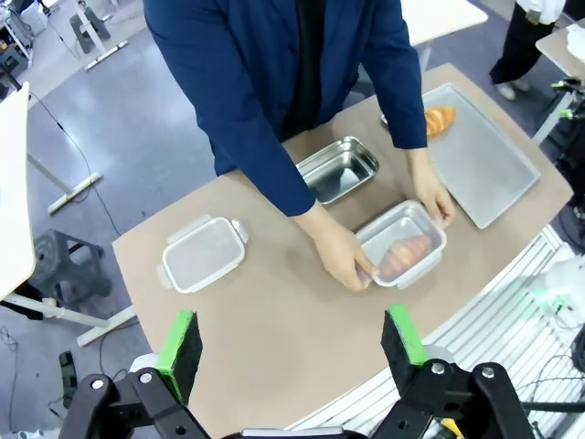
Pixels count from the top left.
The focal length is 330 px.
(1) Of pixel x=46, y=134 and the table near x=266, y=339, which sits deeper in the scene?
Solution: Pixel x=46, y=134
(2) Of pixel x=407, y=55 and pixel x=178, y=115, which sits deeper in the scene?
Solution: Pixel x=178, y=115
(3) Of pixel x=547, y=287 and pixel x=144, y=38, which sits deeper in the scene?
Solution: Pixel x=144, y=38
